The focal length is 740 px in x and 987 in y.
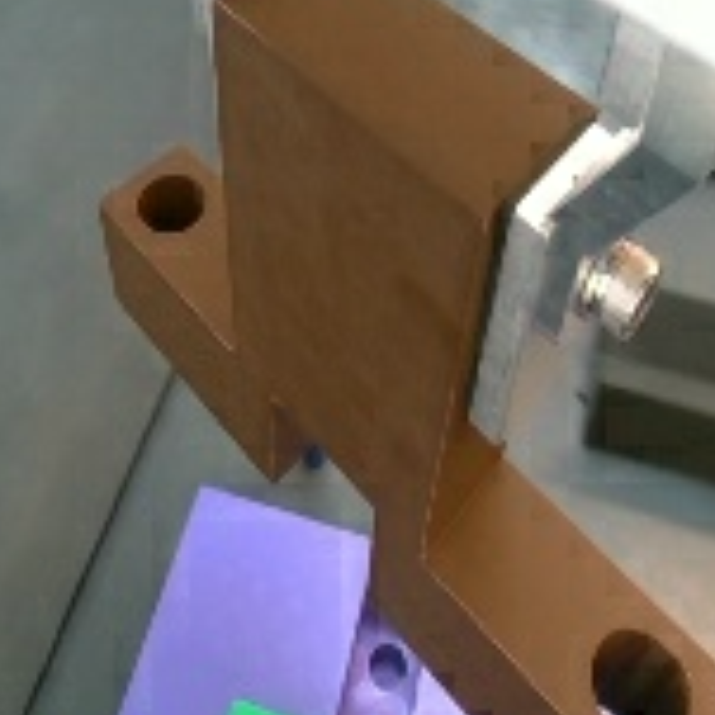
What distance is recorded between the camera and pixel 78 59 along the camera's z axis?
497 mm

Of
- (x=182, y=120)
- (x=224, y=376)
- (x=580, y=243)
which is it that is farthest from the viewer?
(x=182, y=120)

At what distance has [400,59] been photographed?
0.135m

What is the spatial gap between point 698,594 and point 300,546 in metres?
0.231

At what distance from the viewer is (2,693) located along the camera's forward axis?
375mm

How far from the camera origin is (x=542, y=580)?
0.557ft

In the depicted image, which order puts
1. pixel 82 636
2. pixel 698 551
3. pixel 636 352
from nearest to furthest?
pixel 82 636 < pixel 698 551 < pixel 636 352

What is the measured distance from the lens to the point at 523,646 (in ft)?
0.526

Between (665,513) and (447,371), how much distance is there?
0.368 metres

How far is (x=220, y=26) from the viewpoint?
14.3 cm

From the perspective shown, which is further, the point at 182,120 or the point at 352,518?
the point at 182,120

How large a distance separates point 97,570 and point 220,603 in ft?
0.366

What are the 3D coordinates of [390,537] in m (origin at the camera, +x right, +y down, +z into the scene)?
(0.008, 0.032, 0.175)

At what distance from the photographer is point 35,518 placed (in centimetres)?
40.9

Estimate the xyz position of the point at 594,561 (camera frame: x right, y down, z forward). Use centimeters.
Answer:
(5.5, 3.6, 17.3)

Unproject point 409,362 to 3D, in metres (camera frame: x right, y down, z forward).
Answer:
(0.010, 0.001, 0.141)

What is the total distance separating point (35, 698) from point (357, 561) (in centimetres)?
18.9

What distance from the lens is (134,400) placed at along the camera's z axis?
18.76 inches

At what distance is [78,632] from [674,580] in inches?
13.58

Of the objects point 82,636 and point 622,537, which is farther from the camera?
point 622,537

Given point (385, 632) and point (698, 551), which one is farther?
point (698, 551)

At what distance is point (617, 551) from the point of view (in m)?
0.440
